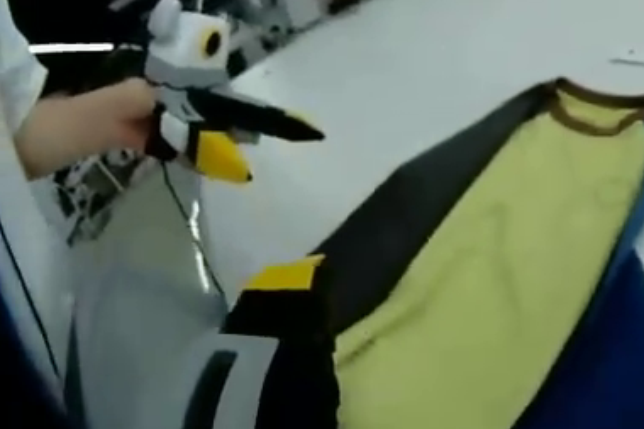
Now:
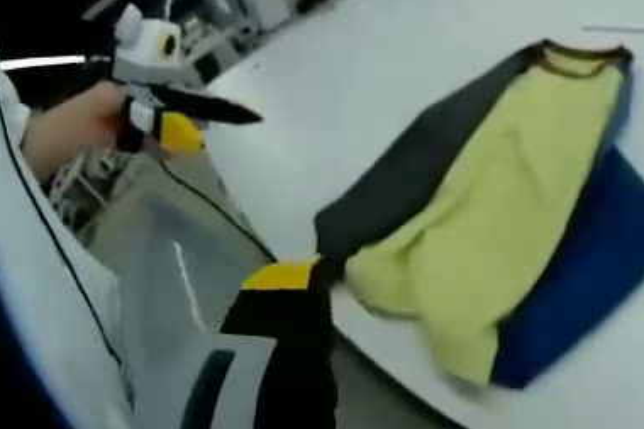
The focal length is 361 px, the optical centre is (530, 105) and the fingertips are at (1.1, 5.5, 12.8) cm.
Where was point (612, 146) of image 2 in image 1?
[632, 249]
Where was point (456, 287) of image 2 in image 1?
[403, 425]
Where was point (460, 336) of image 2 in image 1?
out of view
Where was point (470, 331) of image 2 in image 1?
out of view
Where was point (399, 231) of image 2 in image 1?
[349, 330]
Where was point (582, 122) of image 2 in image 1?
[593, 205]
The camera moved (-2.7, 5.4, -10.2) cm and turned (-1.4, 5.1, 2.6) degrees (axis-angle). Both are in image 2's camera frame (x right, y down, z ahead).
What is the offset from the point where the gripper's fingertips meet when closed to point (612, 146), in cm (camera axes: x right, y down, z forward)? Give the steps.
In image 1: (632, 249)
Lens distortion: too large to triangulate
Estimated depth ≈ 35.0 cm
Right of the camera ≈ 8.1 cm
Down from the camera ≈ 4.1 cm
Offset = (right, down, depth) − fingertips = (8.1, 4.1, 35.0) − (1.1, 5.5, 12.8) = (7.0, -1.4, 22.2) cm
Between the fingers? no
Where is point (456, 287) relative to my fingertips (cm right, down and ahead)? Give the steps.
In image 1: (403, 425)
Lens distortion: too large to triangulate
Estimated depth ≈ 23.8 cm
Right of the camera ≈ -5.5 cm
Down from the camera ≈ 13.4 cm
Offset = (right, down, depth) − fingertips = (-5.5, 13.4, 23.8) − (1.1, 5.5, 12.8) = (-6.6, 7.9, 11.0) cm
Between the fingers? no
